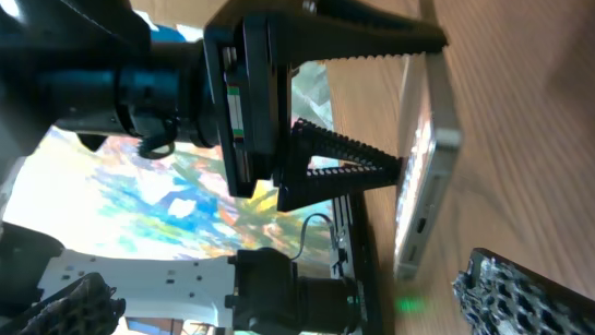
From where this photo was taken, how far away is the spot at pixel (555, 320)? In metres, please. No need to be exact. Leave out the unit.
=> 0.07
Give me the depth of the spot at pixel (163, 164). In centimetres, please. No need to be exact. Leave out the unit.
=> 114
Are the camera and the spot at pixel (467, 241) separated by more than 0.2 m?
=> Yes
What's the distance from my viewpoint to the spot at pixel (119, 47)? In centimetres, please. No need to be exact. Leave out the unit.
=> 17
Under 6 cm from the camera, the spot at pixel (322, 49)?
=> No
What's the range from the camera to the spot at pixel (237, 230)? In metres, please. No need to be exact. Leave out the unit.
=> 1.45
